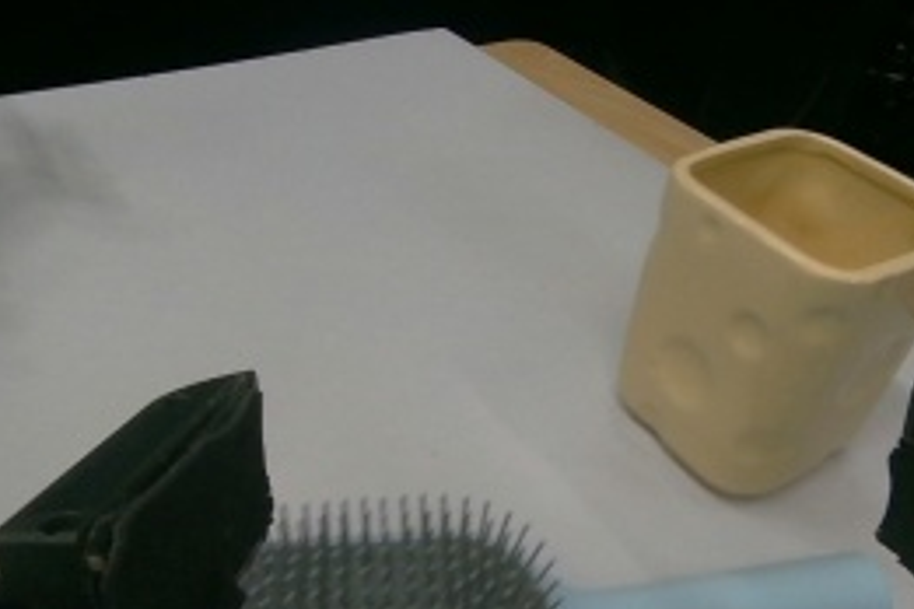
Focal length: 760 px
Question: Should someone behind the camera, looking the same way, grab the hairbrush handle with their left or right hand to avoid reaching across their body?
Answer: right

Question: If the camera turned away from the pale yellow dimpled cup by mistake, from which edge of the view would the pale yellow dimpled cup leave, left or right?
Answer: right

